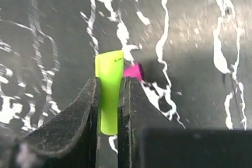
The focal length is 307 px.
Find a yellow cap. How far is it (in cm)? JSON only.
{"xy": [107, 68], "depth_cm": 14.0}
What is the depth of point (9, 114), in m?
0.257
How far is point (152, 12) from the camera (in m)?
0.234
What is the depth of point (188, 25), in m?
0.228
